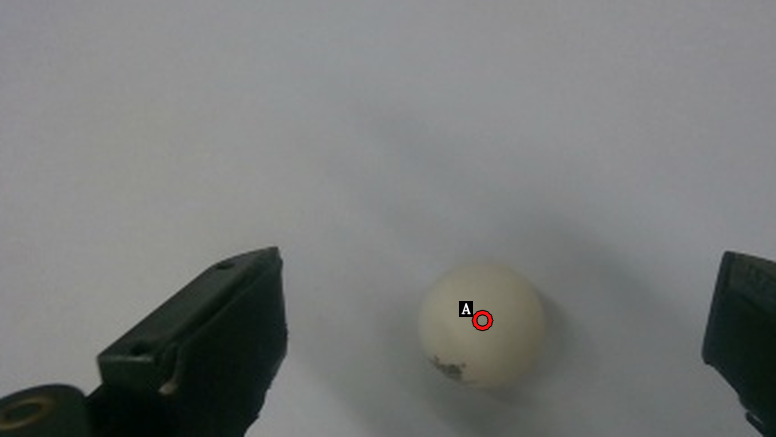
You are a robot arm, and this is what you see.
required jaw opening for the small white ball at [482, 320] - 3.9 cm
